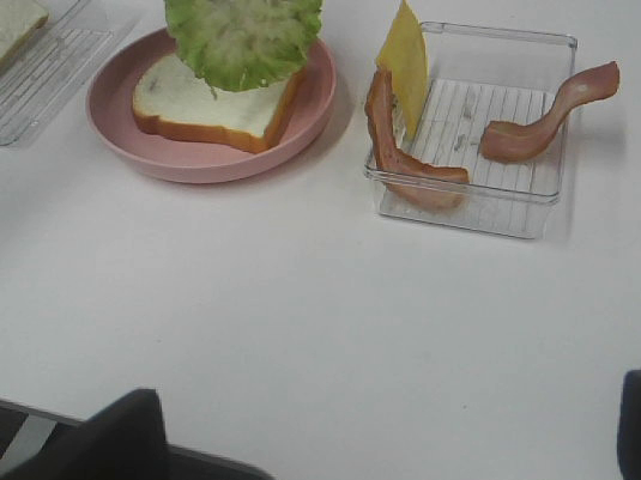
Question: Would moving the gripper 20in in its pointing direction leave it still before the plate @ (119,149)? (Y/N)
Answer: N.

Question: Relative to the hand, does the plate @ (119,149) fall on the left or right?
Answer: Left.

